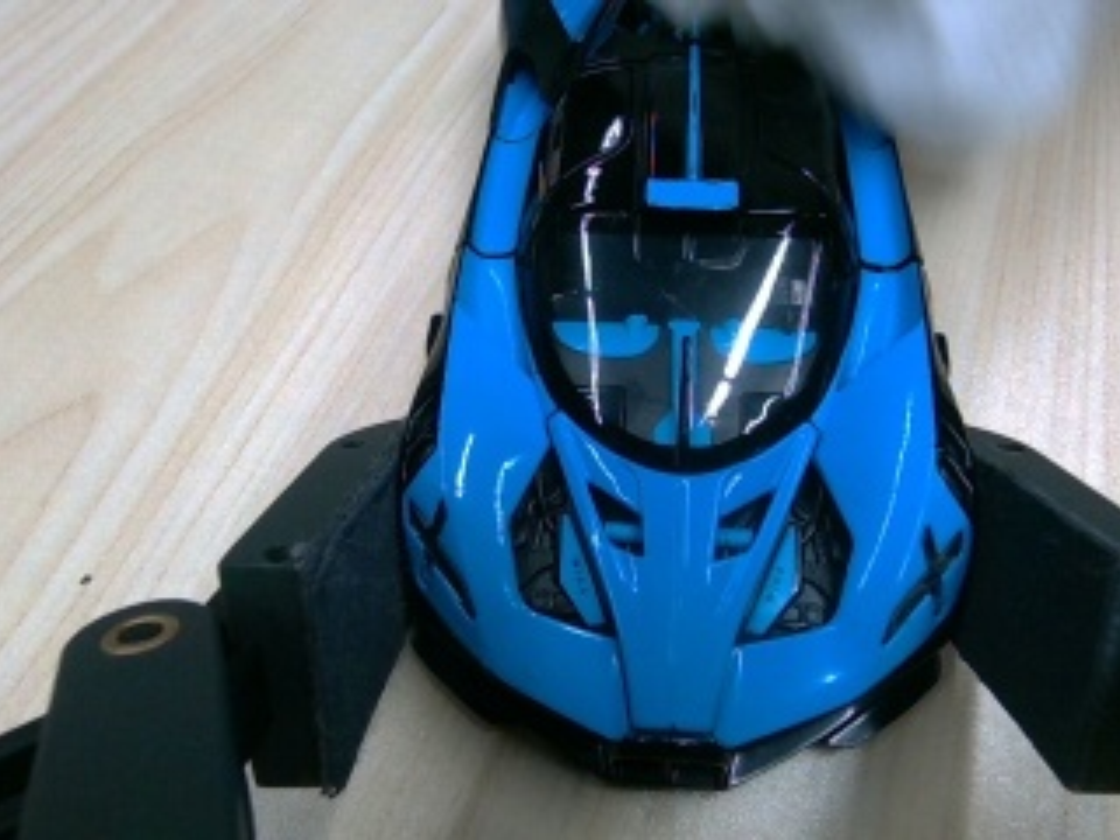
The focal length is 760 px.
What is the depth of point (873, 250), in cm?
8.9
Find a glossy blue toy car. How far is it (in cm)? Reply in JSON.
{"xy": [687, 474], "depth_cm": 7.8}
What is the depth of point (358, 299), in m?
0.13
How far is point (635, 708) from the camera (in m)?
0.08
